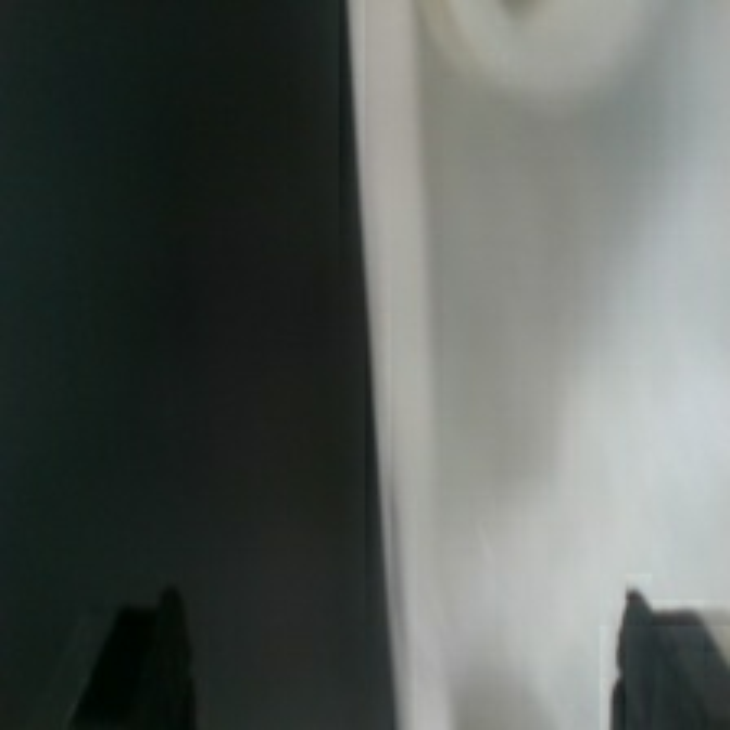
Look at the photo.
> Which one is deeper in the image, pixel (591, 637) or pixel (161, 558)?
Pixel (591, 637)
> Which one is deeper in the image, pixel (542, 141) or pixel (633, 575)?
Pixel (633, 575)
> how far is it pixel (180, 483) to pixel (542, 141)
Roughly 4.2 in
